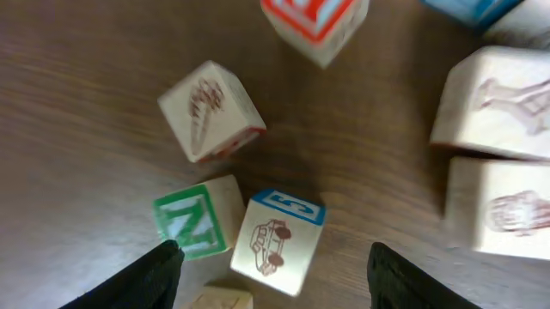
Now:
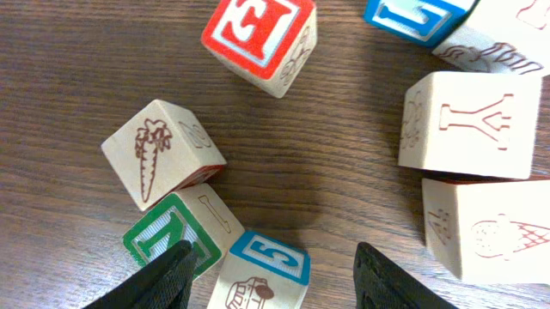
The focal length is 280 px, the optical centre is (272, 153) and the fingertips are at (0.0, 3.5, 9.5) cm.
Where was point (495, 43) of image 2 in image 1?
[549, 28]
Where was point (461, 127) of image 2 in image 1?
[500, 106]
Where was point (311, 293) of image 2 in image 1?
[329, 249]
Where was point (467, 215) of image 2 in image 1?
[491, 191]
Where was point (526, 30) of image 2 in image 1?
out of view
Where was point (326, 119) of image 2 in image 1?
[365, 92]
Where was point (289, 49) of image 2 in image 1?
[342, 14]
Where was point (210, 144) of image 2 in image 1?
[253, 108]
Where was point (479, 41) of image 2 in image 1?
[532, 25]
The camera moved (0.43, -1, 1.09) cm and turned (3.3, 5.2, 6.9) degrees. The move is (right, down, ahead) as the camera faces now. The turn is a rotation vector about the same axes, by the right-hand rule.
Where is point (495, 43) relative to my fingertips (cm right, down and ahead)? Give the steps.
In image 1: (549, 28)
Lens distortion: small, but the point shifts too little to triangulate reliably
Depth ~ 8.6 cm
Right of the camera = (x - centre x) * depth / focal length = (495 - 272) * 8.6 / 280 = 6.8 cm
Down from the camera = (y - centre y) * depth / focal length = (43 - 153) * 8.6 / 280 = -3.4 cm
From the fingertips = (right, down, depth) - fingertips = (6.8, -3.4, 8.6) - (0.0, 3.5, 9.5) = (6.8, -6.9, -0.9) cm
Between the fingers? no
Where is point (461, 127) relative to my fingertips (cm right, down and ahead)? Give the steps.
In image 1: (500, 106)
Lens distortion: small
With the camera's turn undone = (500, 106) rotated by (-3.3, -5.2, -6.9) degrees = (453, 101)
Shift in y = 101 - 127 = -26 px
Pixels from centre = 101 - 153 = -52 px
Depth = (focal length * move down - pixels from centre * move ahead) / shift = (280 * (-1) - (-52) * 1.09) / (-26) = (-280 - (-56.68)) / (-26) = -223.32 / (-26) = 8.6 cm
Right of the camera = (x - centre x) * depth / focal length = (461 - 272) * 8.6 / 280 = 5.8 cm
Down from the camera = (y - centre y) * depth / focal length = (127 - 153) * 8.6 / 280 = -0.8 cm
From the fingertips = (right, down, depth) - fingertips = (5.8, -0.8, 8.6) - (0.0, 3.5, 9.5) = (5.8, -4.3, -0.9) cm
Between the fingers? no
